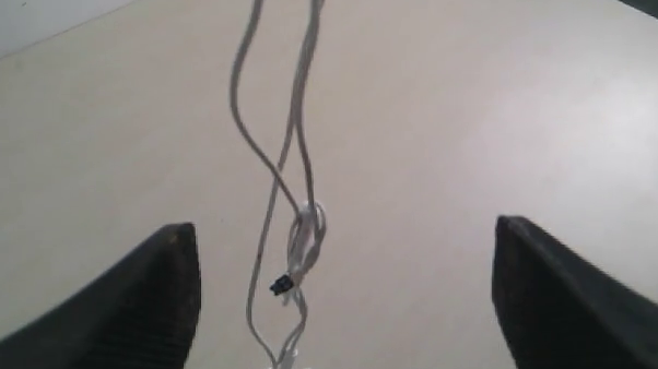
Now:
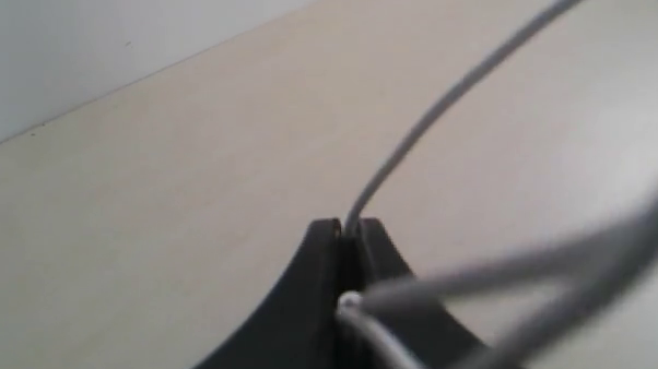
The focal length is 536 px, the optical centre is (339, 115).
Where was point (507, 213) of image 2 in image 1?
[401, 150]
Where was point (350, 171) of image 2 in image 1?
[256, 121]
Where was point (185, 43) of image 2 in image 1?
[82, 3]
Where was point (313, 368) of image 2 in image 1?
on the gripper
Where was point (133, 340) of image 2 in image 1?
[41, 284]
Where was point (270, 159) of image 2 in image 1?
[176, 113]
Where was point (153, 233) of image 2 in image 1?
[57, 186]
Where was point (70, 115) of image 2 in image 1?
out of view
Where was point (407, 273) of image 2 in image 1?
on the gripper
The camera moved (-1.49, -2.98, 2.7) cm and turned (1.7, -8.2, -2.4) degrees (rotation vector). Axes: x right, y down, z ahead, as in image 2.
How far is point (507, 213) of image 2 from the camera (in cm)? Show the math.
Match in image 1: (401, 150)
Lens distortion: small
With the camera's turn undone = (401, 150) rotated by (-1.7, 8.2, 2.4) degrees = (479, 171)
Parallax in y = 171 − 213 = -42 px
Pixels from centre = 171 − 115 = 56 px
Depth = (focal length × move down − pixels from centre × move ahead) ÷ parallax = (536 × (-2.98) − 56 × 2.7) ÷ (-42) = (-1597.28 − 151.2) ÷ (-42) = -1748.48 ÷ (-42) = 41.6 cm
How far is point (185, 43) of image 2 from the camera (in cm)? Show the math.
Match in image 1: (82, 3)
Lens distortion: small
With the camera's turn undone = (82, 3) rotated by (-1.7, 8.2, 2.4) degrees = (176, 17)
Parallax in y = 17 − 43 = -26 px
Pixels from centre = 17 − 115 = -98 px
Depth = (focal length × move down − pixels from centre × move ahead) ÷ parallax = (536 × (-2.98) − (-98) × 2.7) ÷ (-26) = (-1597.28 − (-264.6)) ÷ (-26) = -1332.68 ÷ (-26) = 51.3 cm
